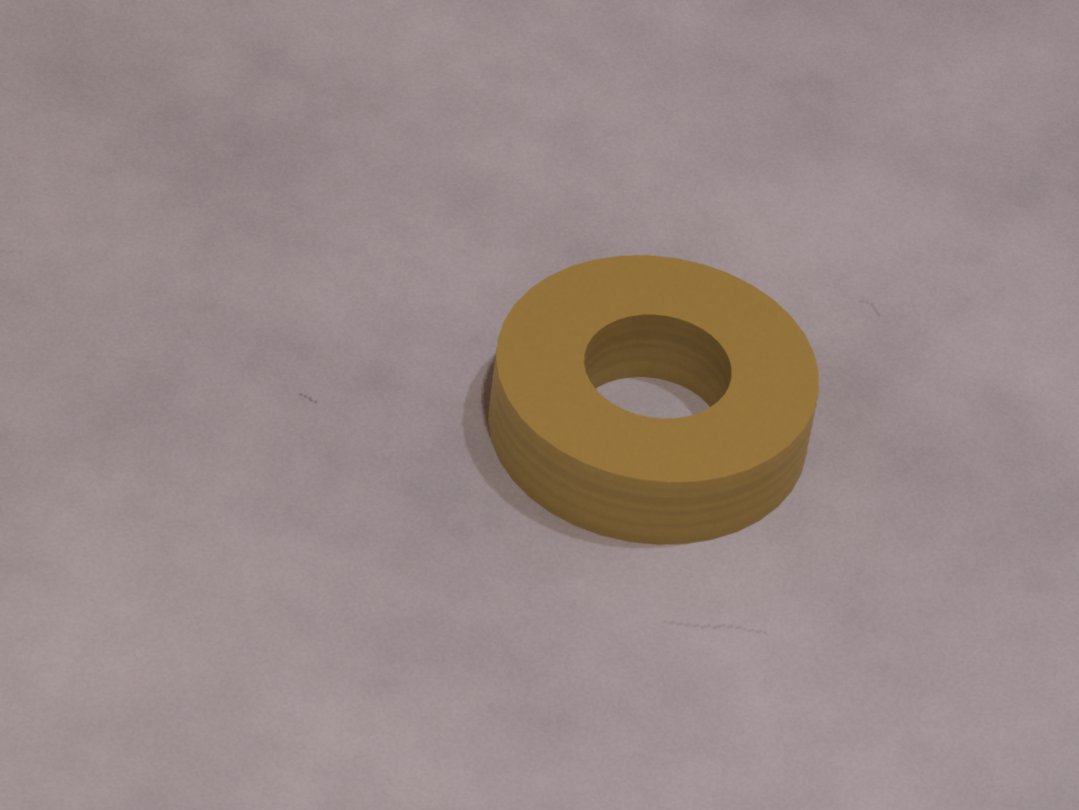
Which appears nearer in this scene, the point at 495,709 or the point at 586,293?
the point at 495,709

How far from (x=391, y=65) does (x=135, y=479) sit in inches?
5.92

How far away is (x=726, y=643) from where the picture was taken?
970 mm

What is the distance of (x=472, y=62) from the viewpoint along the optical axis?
1095 mm

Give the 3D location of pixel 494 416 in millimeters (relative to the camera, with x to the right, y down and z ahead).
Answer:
(-10, 2, 1001)

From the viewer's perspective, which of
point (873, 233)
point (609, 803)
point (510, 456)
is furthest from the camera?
point (873, 233)

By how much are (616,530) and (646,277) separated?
6.4cm

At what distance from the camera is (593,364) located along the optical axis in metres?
1.013

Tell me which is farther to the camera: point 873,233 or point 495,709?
point 873,233

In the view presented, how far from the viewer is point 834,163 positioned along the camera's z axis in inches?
42.60

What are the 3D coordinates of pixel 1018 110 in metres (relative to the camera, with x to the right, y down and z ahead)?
(0.113, -0.070, 1.102)

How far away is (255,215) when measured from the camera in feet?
3.444

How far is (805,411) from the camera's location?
0.994 m

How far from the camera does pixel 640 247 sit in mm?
1055

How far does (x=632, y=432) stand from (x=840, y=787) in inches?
3.63

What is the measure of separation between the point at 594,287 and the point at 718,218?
2.33 inches

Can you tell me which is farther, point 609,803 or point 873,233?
point 873,233

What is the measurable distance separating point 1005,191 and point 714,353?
0.107 m

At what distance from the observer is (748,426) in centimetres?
98.9

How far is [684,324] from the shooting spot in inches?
39.83

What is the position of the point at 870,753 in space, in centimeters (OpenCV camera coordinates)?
(6.8, 7.1, 95.2)

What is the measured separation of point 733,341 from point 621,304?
2.6 centimetres

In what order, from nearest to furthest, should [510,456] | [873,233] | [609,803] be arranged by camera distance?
[609,803], [510,456], [873,233]
